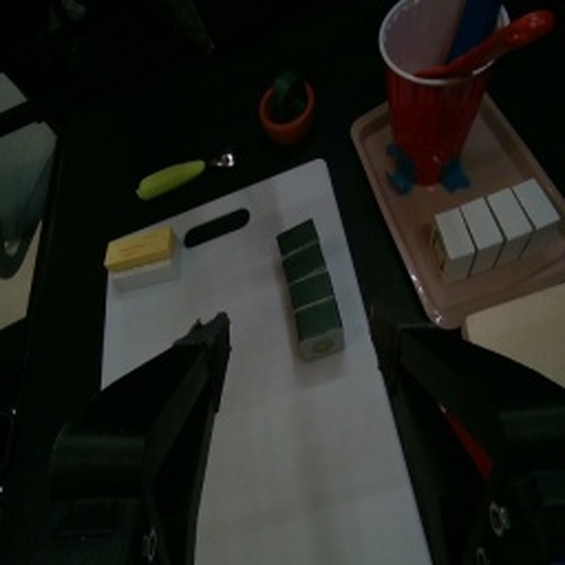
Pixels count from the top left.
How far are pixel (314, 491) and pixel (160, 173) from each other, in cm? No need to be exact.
34 cm
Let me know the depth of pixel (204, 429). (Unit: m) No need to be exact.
0.11 m
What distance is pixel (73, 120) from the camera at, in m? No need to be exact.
0.57 m
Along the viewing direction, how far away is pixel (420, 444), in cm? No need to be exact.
11 cm
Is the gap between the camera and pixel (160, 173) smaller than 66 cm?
yes
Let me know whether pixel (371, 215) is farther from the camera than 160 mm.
yes
